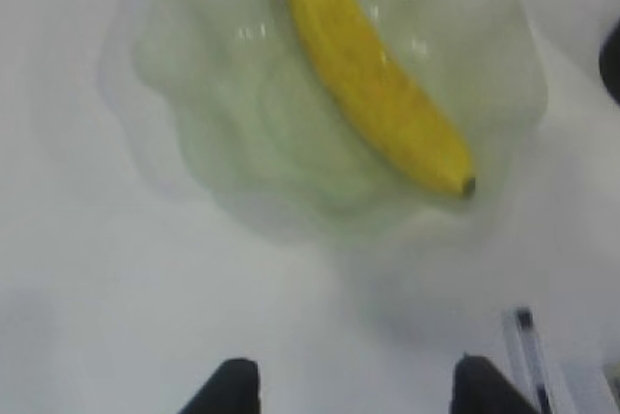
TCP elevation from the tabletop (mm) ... 235
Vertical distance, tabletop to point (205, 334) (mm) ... 0
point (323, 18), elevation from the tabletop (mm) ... 30
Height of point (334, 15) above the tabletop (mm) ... 31
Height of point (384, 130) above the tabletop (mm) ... 33
